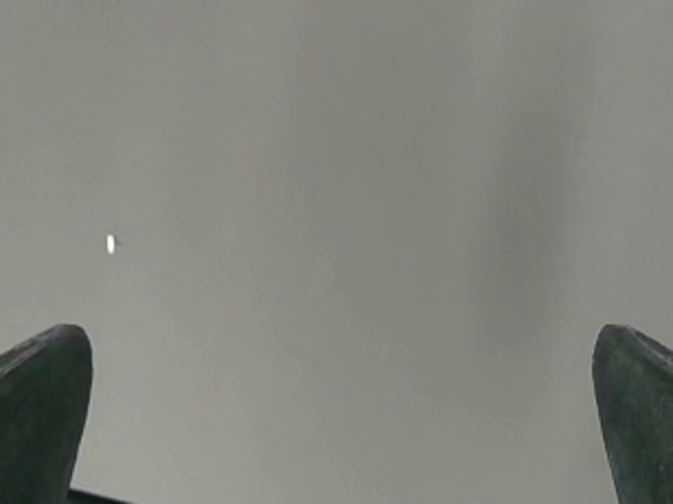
What's the range from the camera to the spot at pixel x=9, y=303?
A) 41.8 centimeters B) 22.7 centimeters C) 77.1 centimeters D) 142.1 centimeters
=> A) 41.8 centimeters
What's the depth to the spot at pixel x=207, y=51?
A) 16.2 centimeters B) 37.9 centimeters C) 10.6 centimeters D) 24.8 centimeters
=> B) 37.9 centimeters
what depth is the spot at pixel x=647, y=128 at
A) 54.3 centimeters B) 32.6 centimeters C) 90.6 centimeters
=> B) 32.6 centimeters
What is the depth value of the spot at pixel x=150, y=448?
A) 18.5 centimeters B) 39.9 centimeters C) 85.9 centimeters
=> B) 39.9 centimeters
From this vantage point, how far off is the spot at pixel x=588, y=193?
A) 62.8 centimeters B) 33.4 centimeters
=> B) 33.4 centimeters
Kindly provide the distance between the spot at pixel x=647, y=128 and the spot at pixel x=128, y=47.
A) 22.9 centimeters B) 45.1 centimeters C) 16.3 centimeters D) 32.2 centimeters
=> A) 22.9 centimeters
